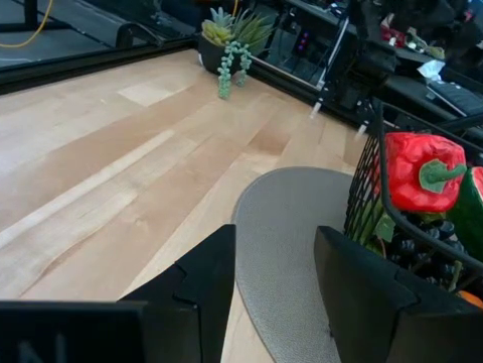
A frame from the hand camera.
Does the end effector need a leftward or rightward shift to align with the red pepper? -> right
What's the approach distance from the fingertips to the red pepper? In millimeters, please. No need to be exact. -> 170 millimeters
